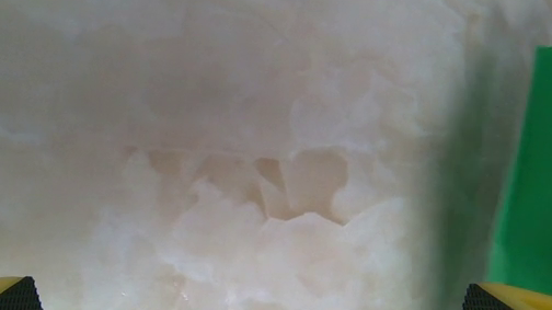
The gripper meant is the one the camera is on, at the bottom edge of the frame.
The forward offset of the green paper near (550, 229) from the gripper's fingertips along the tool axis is 6.8 cm.
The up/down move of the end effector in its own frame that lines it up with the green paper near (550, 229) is 3.1 cm down.
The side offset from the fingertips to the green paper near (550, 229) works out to 11.8 cm to the right.
